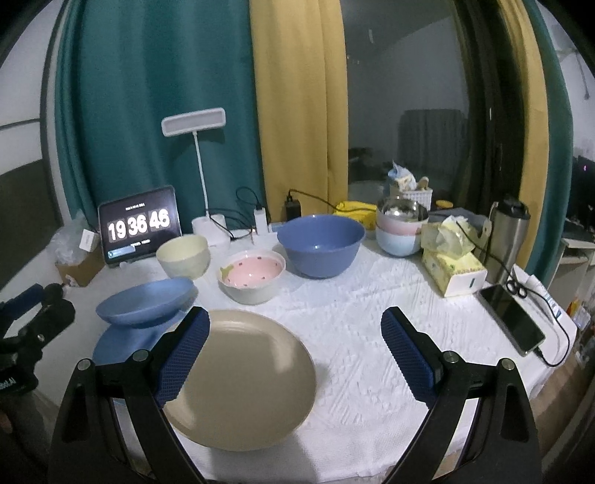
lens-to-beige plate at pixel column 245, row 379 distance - 24.5 centimetres
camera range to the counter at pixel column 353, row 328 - 31.2 centimetres
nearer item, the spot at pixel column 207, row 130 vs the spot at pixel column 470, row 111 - the spot at pixel column 207, row 130
